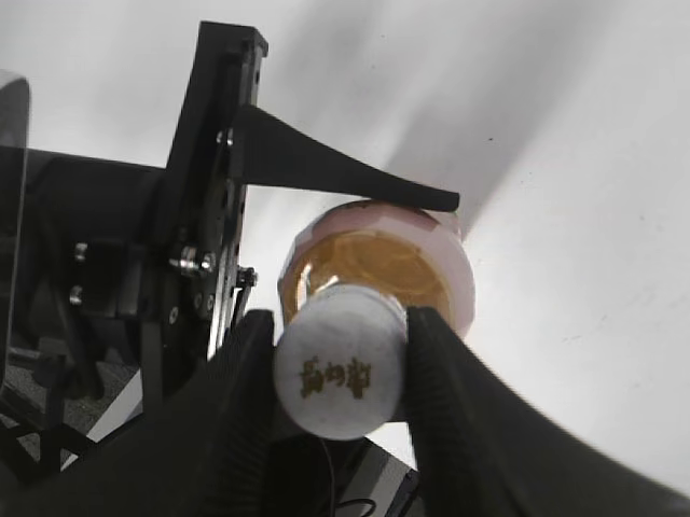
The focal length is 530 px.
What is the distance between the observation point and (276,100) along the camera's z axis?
332 millimetres

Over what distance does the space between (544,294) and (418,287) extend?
7.63 inches

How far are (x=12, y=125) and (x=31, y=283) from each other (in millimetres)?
60

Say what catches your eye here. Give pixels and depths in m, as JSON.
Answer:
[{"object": "small round white plastic cap", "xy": [339, 375], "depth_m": 0.110}]

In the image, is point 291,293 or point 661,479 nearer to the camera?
point 291,293

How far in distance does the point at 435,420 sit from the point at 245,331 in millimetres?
40

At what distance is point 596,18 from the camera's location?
284 mm

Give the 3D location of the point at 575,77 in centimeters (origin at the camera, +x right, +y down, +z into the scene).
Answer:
(12.5, -8.9, 29.2)

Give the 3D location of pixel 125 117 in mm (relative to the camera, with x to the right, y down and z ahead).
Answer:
(-148, -81, 356)

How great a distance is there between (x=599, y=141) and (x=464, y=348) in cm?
24.2

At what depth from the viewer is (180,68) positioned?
341 mm

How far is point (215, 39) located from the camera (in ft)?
0.559

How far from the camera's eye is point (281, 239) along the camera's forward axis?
13.69 inches

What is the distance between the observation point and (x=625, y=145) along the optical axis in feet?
0.960

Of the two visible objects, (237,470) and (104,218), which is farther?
(104,218)

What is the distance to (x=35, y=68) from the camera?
365mm

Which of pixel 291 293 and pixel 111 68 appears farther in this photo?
pixel 111 68

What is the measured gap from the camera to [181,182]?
16.0 cm
